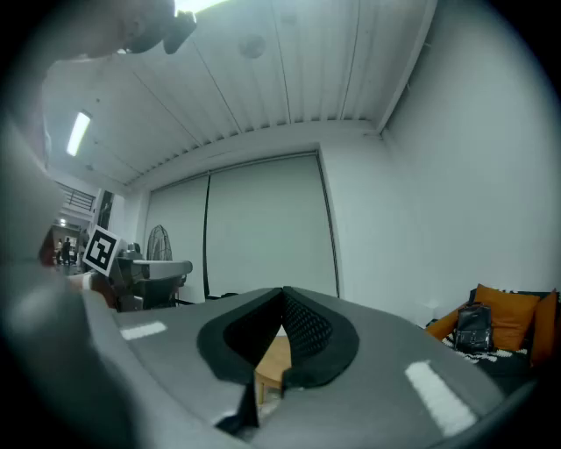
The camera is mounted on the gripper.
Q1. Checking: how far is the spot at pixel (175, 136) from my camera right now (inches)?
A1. The camera sees the spot at pixel (175, 136) at a depth of 57.5 in.

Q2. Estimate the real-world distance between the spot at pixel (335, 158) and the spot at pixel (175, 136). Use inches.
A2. The Euclidean distance from the spot at pixel (335, 158) to the spot at pixel (175, 136) measures 91.3 in.

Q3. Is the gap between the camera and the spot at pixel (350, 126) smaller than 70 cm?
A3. Nope

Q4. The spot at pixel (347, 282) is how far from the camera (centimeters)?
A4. The estimated depth of the spot at pixel (347, 282) from the camera is 119.0 cm.

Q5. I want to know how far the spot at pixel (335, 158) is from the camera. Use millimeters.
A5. The camera sees the spot at pixel (335, 158) at a depth of 1498 mm.

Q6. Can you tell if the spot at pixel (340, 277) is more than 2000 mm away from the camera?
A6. Nope

